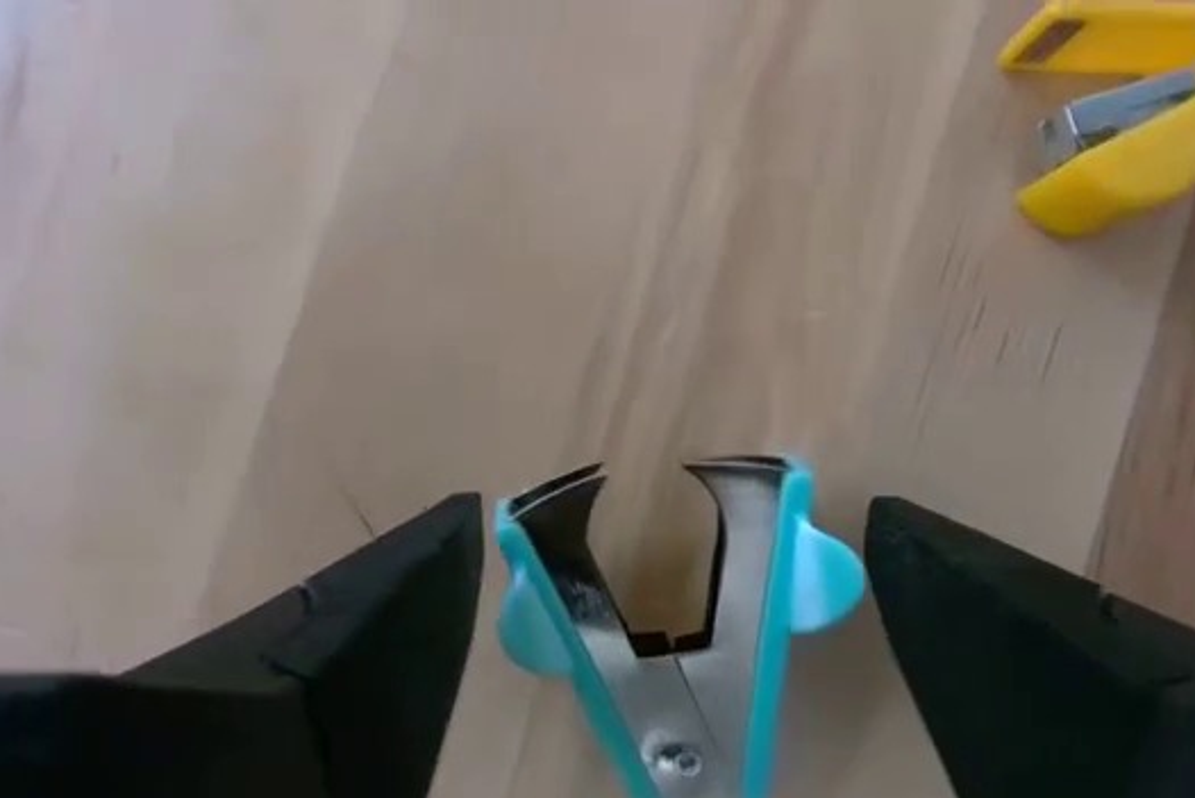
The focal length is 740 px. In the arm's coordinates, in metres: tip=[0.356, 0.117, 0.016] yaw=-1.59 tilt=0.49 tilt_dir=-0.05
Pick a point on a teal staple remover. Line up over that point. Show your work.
Teal staple remover: at (678, 694)
Going straight down, the gripper lands at: (676, 542)
Error right in the picture ≈ -0.001 m
Error up in the picture ≈ -0.021 m
Picture right, in the arm's axes = (cos(yaw), sin(yaw)) = (cos(-1.59), sin(-1.59)) = (-0.019, -1.000)
Picture up, in the arm's axes = (-sin(yaw), cos(yaw)) = (1.000, -0.019)
Move = error right × picture right + error up × picture up = -0.001 × (-0.019, -1.000) + (-0.021) × (1.000, -0.019) = (-0.021, 0.001) m
Goal = tip + move = (0.356, 0.117) + (-0.021, 0.001) = (0.335, 0.118) m
Distance to move = √((-0.021)² + 0.001²) = 0.021 m
Lined up before moving (within 0.02 m)? 0.021 ≥ 0.02, so no
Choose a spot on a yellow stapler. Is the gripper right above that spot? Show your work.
Yellow stapler: at (1141, 137)
Going straight down, the gripper lands at: (676, 542)
Error right in the picture ≈ 0.066 m
Error up in the picture ≈ 0.057 m
Picture right, in the arm's axes = (cos(yaw), sin(yaw)) = (cos(-1.59), sin(-1.59)) = (-0.019, -1.000)
Picture up, in the arm's axes = (-sin(yaw), cos(yaw)) = (1.000, -0.019)
Move = error right × picture right + error up × picture up = 0.066 × (-0.019, -1.000) + 0.057 × (1.000, -0.019) = (0.056, -0.067) m
Goal = tip + move = (0.356, 0.117) + (0.056, -0.067) = (0.412, 0.050) m
Distance to move = √(0.056² + (-0.067)²) = 0.087 m
Lined up (within 0.02 m)? 0.087 ≥ 0.02, so no
